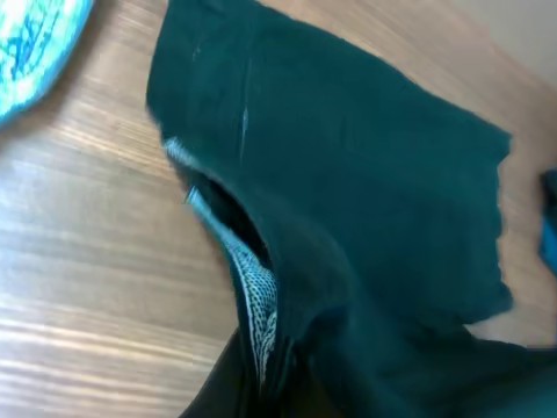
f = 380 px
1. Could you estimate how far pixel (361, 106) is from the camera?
About 44.1 cm from the camera.
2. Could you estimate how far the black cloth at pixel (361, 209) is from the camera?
About 42.5 cm from the camera.
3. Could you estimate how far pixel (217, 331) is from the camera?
About 32.8 cm from the camera.
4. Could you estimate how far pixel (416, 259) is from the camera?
About 45.9 cm from the camera.
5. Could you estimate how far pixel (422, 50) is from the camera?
About 50.9 cm from the camera.
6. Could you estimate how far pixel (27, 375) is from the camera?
About 25.7 cm from the camera.
